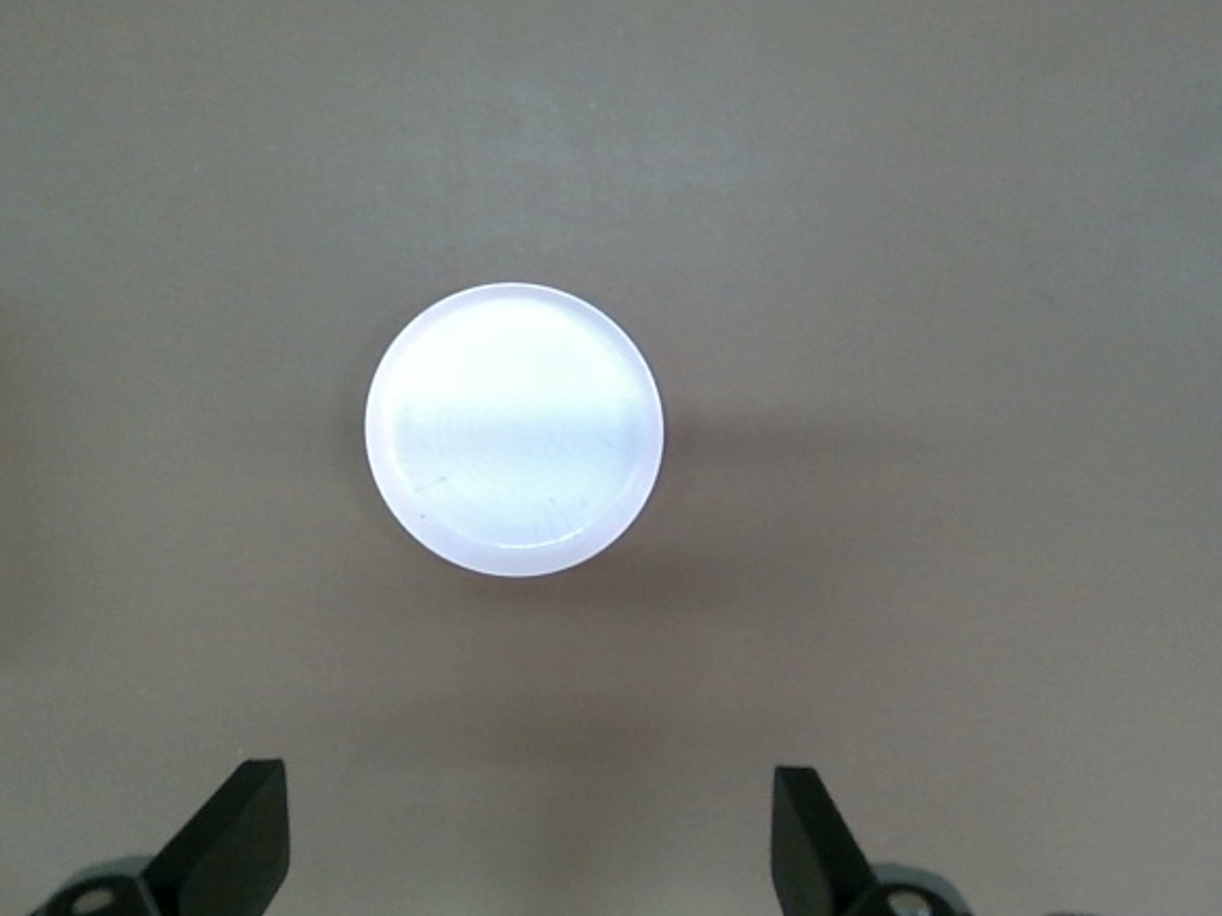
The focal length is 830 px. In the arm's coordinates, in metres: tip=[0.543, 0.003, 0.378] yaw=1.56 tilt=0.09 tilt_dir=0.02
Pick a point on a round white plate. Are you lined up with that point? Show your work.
Round white plate: pixel (512, 401)
Going straight down, the gripper lands at: (567, 456)
Offset right in the image ≈ -0.033 m
Offset up in the image ≈ 0.037 m
Image right, in the arm's axes = (cos(yaw), sin(yaw)) = (cos(1.56), sin(1.56)) = (0.011, 1.000)
Image up, in the arm's axes = (-sin(yaw), cos(yaw)) = (-1.000, 0.011)
Move = offset right × image right + offset up × image up = -0.033 × (0.011, 1.000) + 0.037 × (-1.000, 0.011) = (-0.037, -0.033) m
New position = tip + move = (0.543, 0.003) + (-0.037, -0.033) = (0.506, -0.030) m
Distance to move = √((-0.037)² + (-0.033)²) = 0.050 m
Lined up (within 0.02 m)? 0.050 ≥ 0.02, so no
